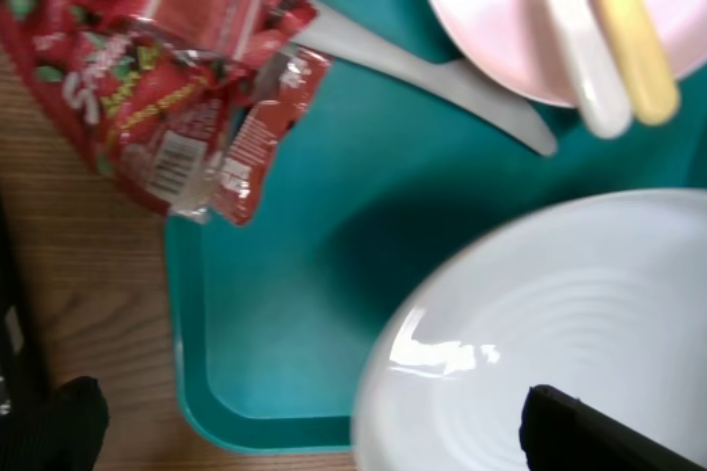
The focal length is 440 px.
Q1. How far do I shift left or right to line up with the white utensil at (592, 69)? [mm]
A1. 123 right

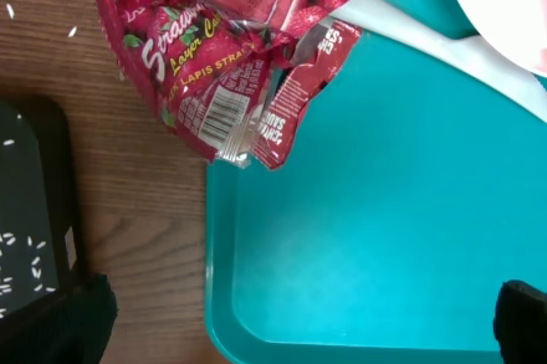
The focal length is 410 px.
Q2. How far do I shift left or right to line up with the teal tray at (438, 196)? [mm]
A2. 83 right

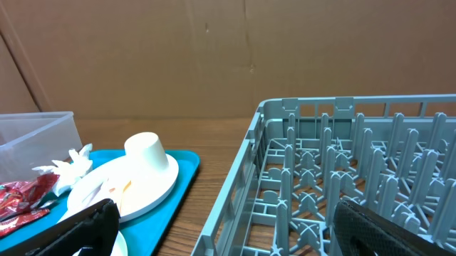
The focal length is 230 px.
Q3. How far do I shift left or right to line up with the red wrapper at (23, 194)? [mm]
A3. 335 left

